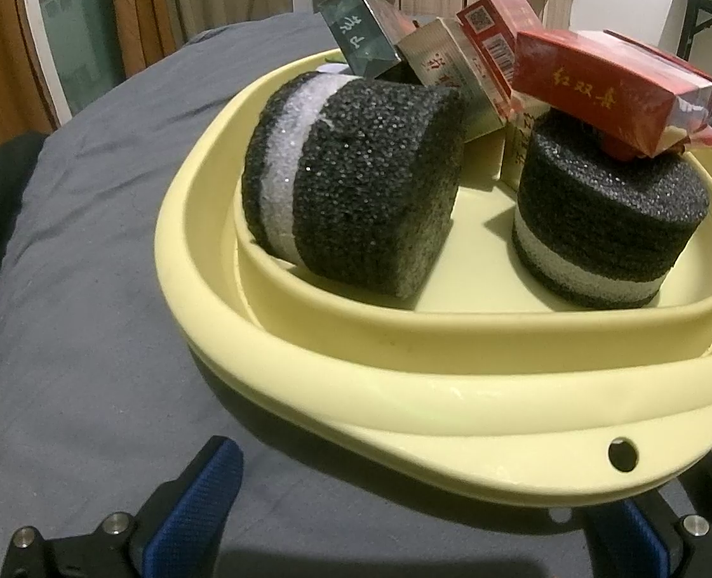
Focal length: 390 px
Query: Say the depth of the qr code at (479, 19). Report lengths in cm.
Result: approx. 15 centimetres
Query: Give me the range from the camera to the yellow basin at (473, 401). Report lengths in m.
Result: approx. 0.08 metres
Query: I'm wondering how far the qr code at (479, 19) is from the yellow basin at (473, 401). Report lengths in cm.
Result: approx. 18 centimetres
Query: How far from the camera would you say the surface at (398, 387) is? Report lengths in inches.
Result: approx. 3 inches
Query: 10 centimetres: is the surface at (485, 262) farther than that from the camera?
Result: yep
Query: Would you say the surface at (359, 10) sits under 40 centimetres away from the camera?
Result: yep
